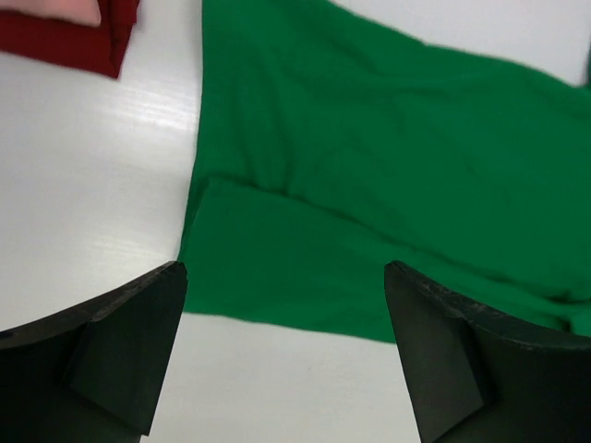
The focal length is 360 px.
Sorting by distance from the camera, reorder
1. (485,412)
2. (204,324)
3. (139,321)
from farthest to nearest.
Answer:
(204,324) → (139,321) → (485,412)

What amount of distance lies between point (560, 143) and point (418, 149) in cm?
15.3

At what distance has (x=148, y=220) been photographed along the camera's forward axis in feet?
0.992

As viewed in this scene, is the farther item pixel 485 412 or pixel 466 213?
pixel 466 213

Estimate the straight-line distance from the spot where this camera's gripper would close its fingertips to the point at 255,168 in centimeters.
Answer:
17.0

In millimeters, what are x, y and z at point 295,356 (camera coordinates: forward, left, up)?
(363, 2, -131)

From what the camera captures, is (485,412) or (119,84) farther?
(119,84)

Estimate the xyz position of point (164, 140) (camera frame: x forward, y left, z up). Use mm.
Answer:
(290, 107, 69)

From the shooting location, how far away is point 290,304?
0.336 meters

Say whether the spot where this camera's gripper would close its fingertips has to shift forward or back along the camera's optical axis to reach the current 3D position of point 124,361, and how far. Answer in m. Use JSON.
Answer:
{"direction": "back", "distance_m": 0.052}

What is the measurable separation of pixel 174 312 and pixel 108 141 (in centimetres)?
20.3

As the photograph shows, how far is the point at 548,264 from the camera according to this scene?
0.386 m

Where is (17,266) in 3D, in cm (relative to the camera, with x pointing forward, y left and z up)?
(29.2, 23.0, -3.2)

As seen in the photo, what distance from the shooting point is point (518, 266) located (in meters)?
0.379

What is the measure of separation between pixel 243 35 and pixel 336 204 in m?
0.156

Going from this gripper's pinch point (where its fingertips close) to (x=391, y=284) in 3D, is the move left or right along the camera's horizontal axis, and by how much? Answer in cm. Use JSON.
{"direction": "right", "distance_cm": 4.2}

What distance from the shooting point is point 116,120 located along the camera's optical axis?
280 mm

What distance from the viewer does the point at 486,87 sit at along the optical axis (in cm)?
32.4

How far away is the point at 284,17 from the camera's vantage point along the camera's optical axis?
281 mm

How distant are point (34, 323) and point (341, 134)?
267 mm

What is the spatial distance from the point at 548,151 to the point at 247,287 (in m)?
0.319

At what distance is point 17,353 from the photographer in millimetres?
61

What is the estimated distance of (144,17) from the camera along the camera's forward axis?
0.267 meters

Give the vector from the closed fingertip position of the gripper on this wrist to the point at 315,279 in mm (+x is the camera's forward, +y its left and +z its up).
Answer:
(185, -22, -32)

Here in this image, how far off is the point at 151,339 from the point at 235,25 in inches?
9.78

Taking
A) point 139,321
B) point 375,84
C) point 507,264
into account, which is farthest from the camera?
point 507,264
